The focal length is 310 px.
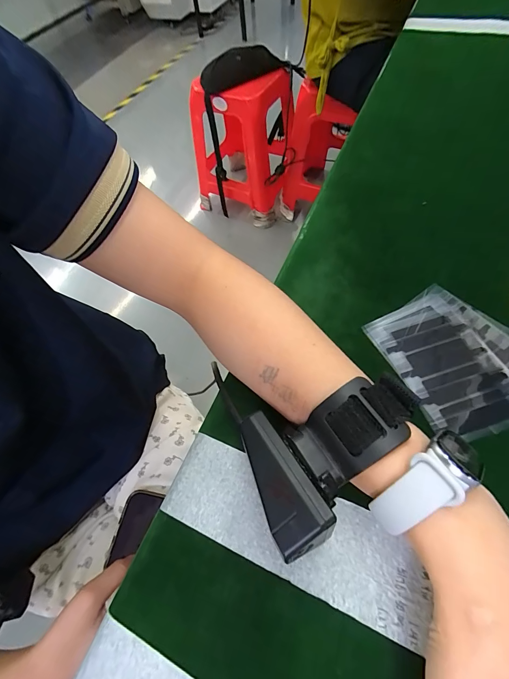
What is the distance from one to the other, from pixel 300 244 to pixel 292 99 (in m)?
1.12

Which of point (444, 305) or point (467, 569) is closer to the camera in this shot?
point (467, 569)

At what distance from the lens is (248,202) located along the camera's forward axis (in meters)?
1.26

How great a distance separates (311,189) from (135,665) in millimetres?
1310

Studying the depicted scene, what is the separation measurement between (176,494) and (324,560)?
9.6 centimetres

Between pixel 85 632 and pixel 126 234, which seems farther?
pixel 85 632

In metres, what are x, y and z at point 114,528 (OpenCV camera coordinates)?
(-0.169, 0.229, 0.381)

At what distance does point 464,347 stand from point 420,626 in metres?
0.18

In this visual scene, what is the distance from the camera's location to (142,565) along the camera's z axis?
0.597 feet

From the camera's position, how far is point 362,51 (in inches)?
34.70

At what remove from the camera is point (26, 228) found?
173 mm

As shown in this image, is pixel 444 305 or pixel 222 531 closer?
pixel 222 531

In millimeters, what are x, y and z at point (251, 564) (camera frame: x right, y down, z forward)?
(-1, 128, 179)

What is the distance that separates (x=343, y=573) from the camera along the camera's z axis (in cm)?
17.4

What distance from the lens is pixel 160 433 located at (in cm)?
38.8

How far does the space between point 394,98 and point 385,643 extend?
77.5 cm

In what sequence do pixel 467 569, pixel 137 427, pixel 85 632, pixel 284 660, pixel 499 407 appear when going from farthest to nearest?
1. pixel 137 427
2. pixel 85 632
3. pixel 499 407
4. pixel 284 660
5. pixel 467 569

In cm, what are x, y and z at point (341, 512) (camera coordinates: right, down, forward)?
(5.2, 10.4, 18.8)

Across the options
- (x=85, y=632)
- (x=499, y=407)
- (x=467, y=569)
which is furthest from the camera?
(x=85, y=632)

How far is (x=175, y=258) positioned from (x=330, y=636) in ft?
0.76

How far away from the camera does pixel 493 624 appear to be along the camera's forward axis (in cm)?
11.2

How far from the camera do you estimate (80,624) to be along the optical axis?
9.59 inches

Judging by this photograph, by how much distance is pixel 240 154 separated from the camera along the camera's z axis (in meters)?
1.45
